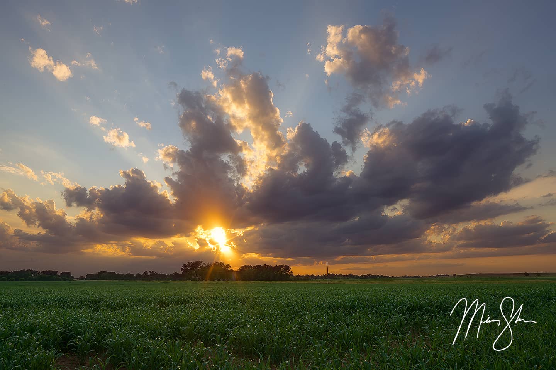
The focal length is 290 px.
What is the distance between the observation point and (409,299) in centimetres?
1997

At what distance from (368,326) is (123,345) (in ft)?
32.0

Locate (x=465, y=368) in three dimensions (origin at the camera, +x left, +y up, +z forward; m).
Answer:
(-5.14, -5.05, 8.01)

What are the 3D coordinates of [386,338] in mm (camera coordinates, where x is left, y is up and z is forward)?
(-4644, -6574, 12469)

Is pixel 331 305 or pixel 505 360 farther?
pixel 331 305

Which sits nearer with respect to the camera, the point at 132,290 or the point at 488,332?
the point at 488,332

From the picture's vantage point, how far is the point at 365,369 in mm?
7867

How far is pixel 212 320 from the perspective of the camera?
1420 cm

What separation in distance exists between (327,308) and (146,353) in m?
12.8

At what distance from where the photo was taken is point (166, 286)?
7650 centimetres

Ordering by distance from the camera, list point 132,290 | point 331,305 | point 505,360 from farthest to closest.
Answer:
point 132,290, point 331,305, point 505,360

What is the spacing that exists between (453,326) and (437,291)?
30.2m

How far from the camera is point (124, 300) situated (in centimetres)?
2706

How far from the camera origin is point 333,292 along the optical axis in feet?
113

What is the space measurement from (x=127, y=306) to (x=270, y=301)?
41.2 feet

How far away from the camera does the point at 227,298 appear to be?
28.7m

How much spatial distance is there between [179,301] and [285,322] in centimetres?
1805

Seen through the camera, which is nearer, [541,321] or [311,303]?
[541,321]

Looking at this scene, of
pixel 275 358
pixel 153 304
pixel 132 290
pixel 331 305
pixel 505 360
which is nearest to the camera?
pixel 505 360

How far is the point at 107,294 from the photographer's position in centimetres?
3519

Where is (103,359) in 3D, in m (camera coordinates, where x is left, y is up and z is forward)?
(6.04, -6.07, 10.11)

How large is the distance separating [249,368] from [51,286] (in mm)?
95018

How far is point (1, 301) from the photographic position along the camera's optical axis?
28375 mm
